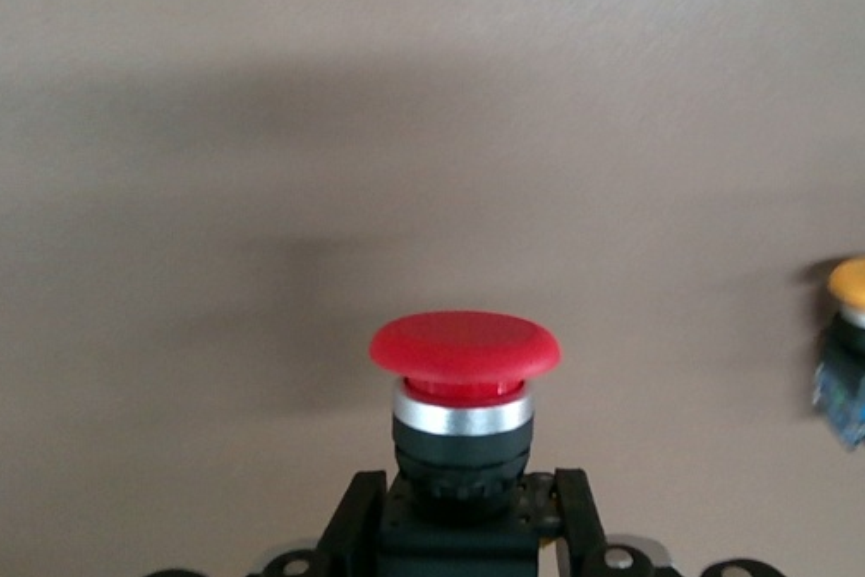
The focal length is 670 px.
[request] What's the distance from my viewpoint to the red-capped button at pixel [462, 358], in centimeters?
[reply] 12.9 centimeters.
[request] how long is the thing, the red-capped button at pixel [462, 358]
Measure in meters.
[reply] 0.038 meters.
